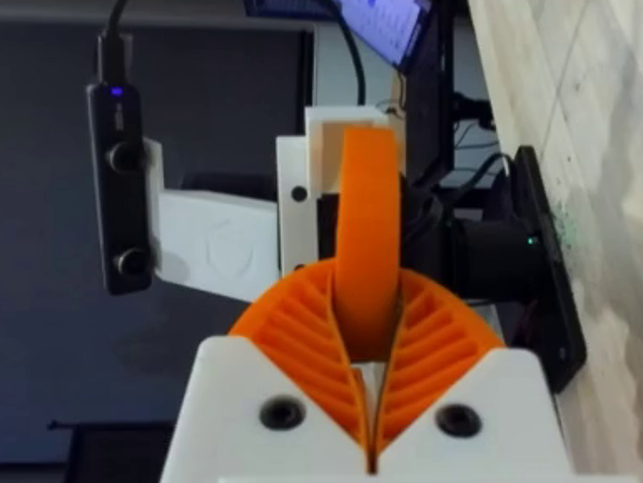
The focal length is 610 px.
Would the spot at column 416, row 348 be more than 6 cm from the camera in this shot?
yes
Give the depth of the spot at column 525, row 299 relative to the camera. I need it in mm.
446 mm
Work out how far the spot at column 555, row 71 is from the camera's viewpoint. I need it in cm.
44.8 cm
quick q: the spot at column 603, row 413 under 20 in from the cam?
yes
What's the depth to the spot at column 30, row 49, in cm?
227.9 cm
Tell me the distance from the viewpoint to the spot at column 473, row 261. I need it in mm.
432 mm
